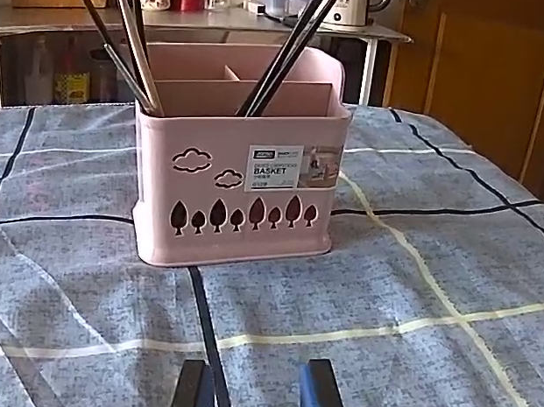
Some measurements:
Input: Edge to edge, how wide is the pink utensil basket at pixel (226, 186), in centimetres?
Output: 14.1 centimetres wide.
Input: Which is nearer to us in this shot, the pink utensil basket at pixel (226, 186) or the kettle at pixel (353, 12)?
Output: The pink utensil basket is closest.
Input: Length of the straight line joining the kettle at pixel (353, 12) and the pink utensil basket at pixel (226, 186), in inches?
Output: It's about 45.5 inches.
